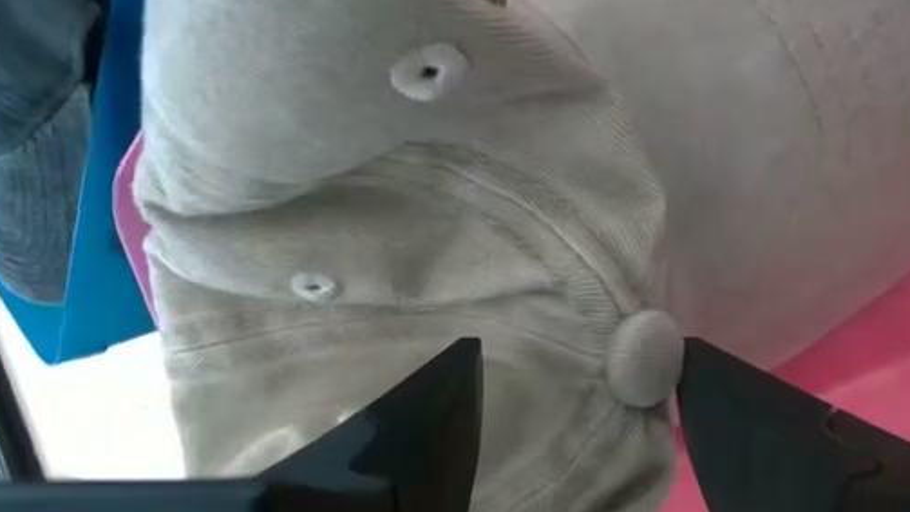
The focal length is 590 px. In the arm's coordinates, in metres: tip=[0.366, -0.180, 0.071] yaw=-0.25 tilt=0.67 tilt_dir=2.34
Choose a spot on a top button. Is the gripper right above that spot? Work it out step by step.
Top button: pixel (643, 355)
Where the gripper would land: (583, 368)
Error right in the picture ≈ 0.014 m
Error up in the picture ≈ 0.005 m
Picture right, in the arm's axes = (cos(yaw), sin(yaw)) = (cos(-0.25), sin(-0.25)) = (0.969, -0.247)
Picture up, in the arm's axes = (-sin(yaw), cos(yaw)) = (0.247, 0.969)
Move = error right × picture right + error up × picture up = 0.014 × (0.969, -0.247) + 0.005 × (0.247, 0.969) = (0.015, 0.001) m
Goal = tip + move = (0.366, -0.180) + (0.015, 0.001) = (0.381, -0.179) m
Length of the move = √(0.015² + 0.001²) = 0.015 m
Lined up (within 0.02 m)? 0.015 < 0.02, so yes
